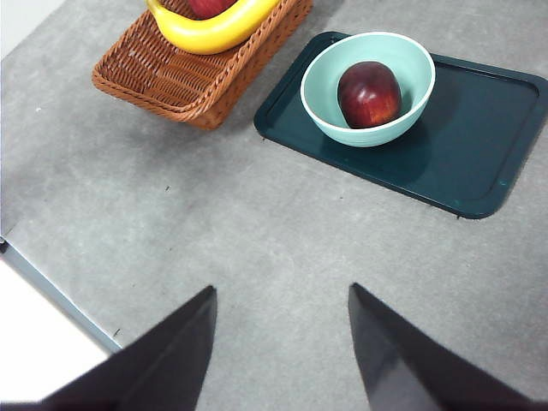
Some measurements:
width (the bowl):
12 cm.
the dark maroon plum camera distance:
35 cm.
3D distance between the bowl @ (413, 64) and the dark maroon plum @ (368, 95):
6 cm.
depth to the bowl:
36 cm.
